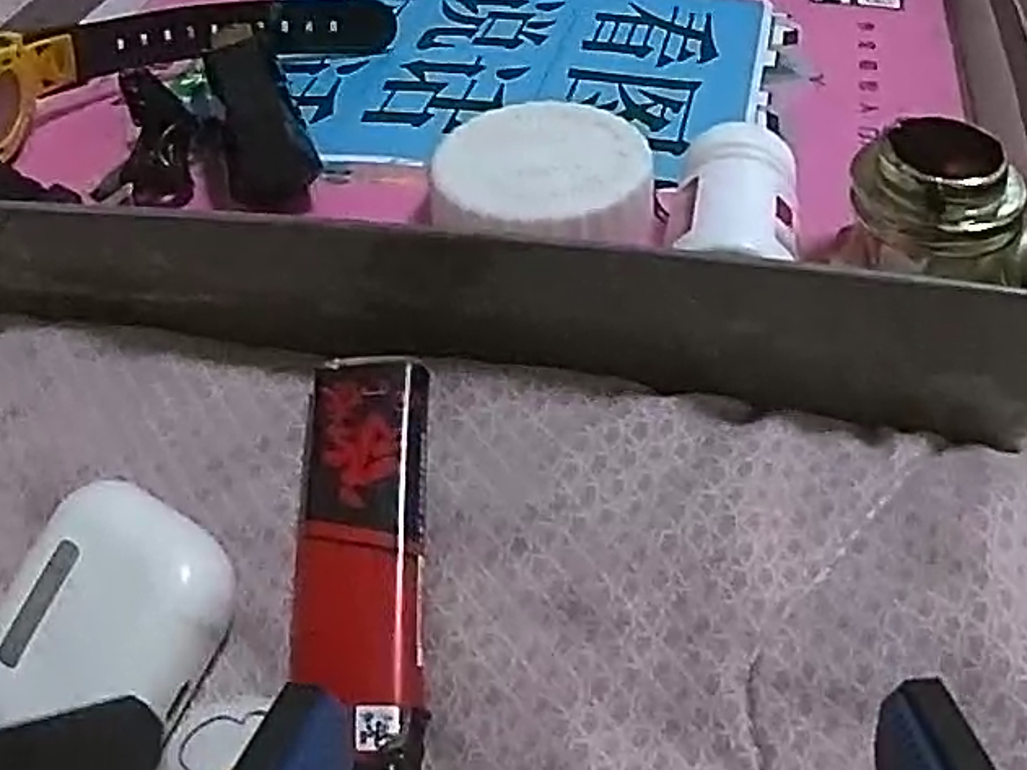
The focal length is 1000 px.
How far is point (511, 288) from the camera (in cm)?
18.3
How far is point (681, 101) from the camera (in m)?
0.259
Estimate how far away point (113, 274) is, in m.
0.200
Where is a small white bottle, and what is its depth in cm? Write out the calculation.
Position in the image: (742, 171)
Opposite edges: (684, 182), (789, 193)
Size in pixels = sqrt((789 - 684)^2 + (193 - 182)^2) = 106 px
Real size: about 2.1 cm
Depth = focal length * real size / size in pixels = 1000 * 2.1 / 106 = 19.8 cm
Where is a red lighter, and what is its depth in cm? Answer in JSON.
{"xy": [371, 407], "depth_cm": 18.3}
